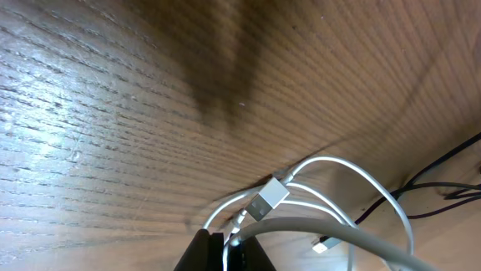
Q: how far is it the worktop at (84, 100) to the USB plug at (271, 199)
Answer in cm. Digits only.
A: 11.0
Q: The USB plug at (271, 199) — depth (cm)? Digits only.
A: 15.6
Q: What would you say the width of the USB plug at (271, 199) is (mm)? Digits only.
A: 13
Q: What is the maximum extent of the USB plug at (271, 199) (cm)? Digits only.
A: 2.6
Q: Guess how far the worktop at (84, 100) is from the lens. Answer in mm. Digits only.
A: 82
